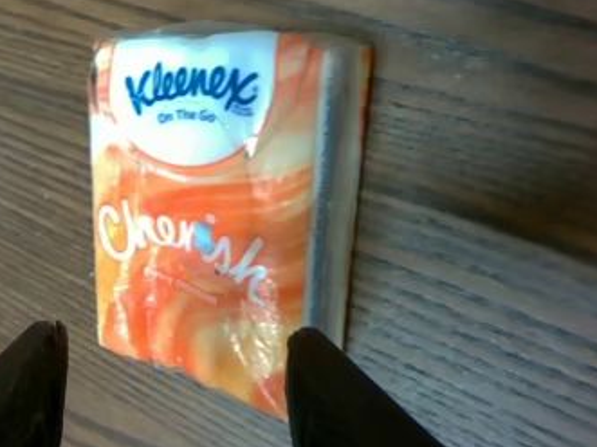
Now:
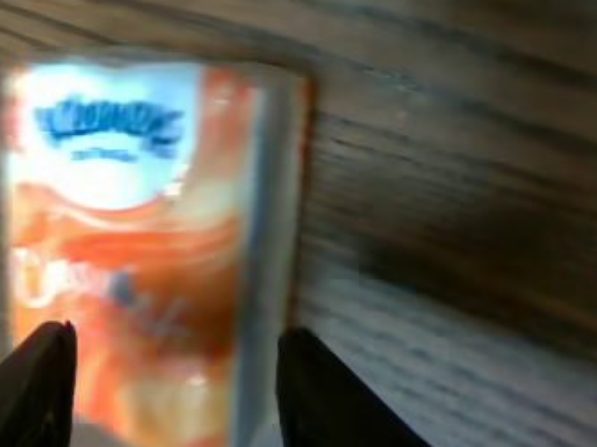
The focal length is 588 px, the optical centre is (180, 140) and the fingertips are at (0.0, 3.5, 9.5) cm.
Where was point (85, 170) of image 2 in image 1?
[170, 130]
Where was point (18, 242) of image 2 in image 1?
[105, 201]
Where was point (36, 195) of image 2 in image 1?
[123, 156]
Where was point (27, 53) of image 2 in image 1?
[110, 33]
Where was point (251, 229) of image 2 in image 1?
[322, 179]
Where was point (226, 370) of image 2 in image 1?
[298, 310]
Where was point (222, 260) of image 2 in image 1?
[296, 207]
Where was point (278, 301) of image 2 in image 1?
[341, 252]
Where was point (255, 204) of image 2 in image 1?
[325, 156]
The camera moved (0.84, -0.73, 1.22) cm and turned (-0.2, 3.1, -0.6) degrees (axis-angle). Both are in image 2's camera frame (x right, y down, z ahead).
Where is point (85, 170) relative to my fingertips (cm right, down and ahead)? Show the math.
Same point in image 1: (170, 130)
Lens distortion: small
Without the rotation = (170, 130) rotated by (0.2, -3.1, 0.6) degrees = (138, 128)
Disparity in x = 138 − 85 = 53 px
Pixels from centre = 138 − 180 = -42 px
Depth = (focal length × move right − pixels from centre × move ahead) / disparity = (588 × 0.84 − (-42) × 1.22) / 53 = (493.92 − (-51.24)) / 53 = 545.16 / 53 = 10.3 cm
Right of the camera = (x − centre x) × depth / focal length = (85 − 180) × 10.3 / 588 = -1.7 cm
Down from the camera = (y − centre y) × depth / focal length = (170 − 140) × 10.3 / 588 = 0.5 cm
From the fingertips = (right, down, depth) − fingertips = (-1.7, 0.5, 10.3) − (0.0, 3.5, 9.5) = (-1.7, -3.0, 0.8) cm
Would closing now pinch that exact spot? no
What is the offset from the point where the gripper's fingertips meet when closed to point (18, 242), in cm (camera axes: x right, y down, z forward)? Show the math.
Same point in image 1: (105, 201)
Lens distortion: small
Without the rotation = (105, 201) rotated by (0.2, -3.1, 0.6) degrees = (72, 198)
Disparity in x = 72 − 18 = 54 px
Pixels from centre = 72 − 180 = -108 px
Depth = (focal length × move right − pixels from centre × move ahead) / disparity = (588 × 0.84 − (-108) × 1.22) / 54 = (493.92 − (-131.76)) / 54 = 625.68 / 54 = 11.6 cm
Right of the camera = (x − centre x) × depth / focal length = (18 − 180) × 11.6 / 588 = -3.2 cm
Down from the camera = (y − centre y) × depth / focal length = (242 − 140) × 11.6 / 588 = 2.0 cm
From the fingertips = (right, down, depth) − fingertips = (-3.2, 2.0, 11.6) − (0.0, 3.5, 9.5) = (-3.2, -1.5, 2.1) cm
Would closing now pinch that exact spot? no
